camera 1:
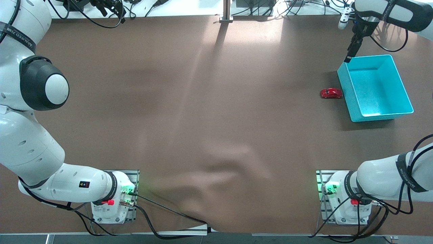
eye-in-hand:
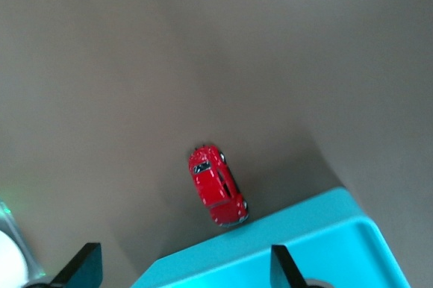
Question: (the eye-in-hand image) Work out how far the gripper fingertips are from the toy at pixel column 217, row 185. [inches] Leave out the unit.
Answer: 6.3

